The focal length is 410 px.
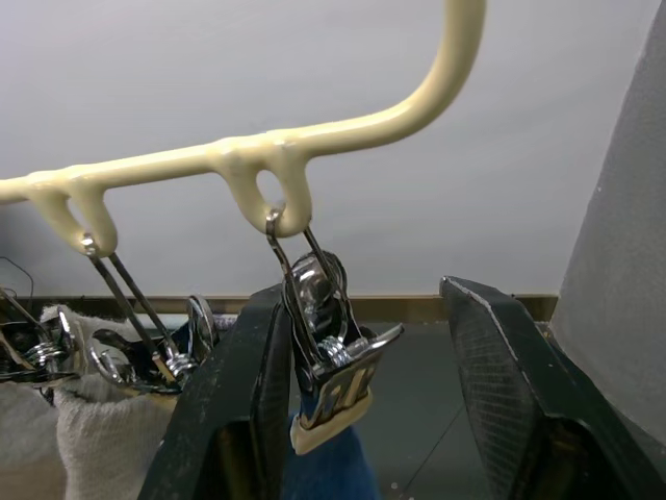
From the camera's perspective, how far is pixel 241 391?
0.064m

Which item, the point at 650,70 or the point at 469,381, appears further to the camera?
the point at 650,70

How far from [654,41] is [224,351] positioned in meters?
0.872

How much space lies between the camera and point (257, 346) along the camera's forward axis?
0.237 feet

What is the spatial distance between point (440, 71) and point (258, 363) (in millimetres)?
61

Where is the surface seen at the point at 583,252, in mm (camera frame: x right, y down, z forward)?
(547, 11, 866)

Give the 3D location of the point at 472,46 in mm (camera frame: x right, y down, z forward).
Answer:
(25, -35, 69)

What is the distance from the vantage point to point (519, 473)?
0.066 meters

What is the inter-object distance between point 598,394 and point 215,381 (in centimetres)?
6.1

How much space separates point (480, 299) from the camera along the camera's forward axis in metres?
0.084

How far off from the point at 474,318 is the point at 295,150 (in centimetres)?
5.1

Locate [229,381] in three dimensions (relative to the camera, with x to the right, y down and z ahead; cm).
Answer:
(-1.7, 2.2, 6.6)

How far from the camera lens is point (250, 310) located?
8.3cm

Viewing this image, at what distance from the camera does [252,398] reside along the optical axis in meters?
0.062

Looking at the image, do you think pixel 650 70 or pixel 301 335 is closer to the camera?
pixel 301 335

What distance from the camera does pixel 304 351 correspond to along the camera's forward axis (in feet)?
0.326

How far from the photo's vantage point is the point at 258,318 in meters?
0.080

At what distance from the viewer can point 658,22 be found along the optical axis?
0.638 meters

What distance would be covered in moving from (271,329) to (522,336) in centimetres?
4.6

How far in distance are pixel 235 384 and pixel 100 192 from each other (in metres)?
0.062

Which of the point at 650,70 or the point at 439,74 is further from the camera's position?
the point at 650,70
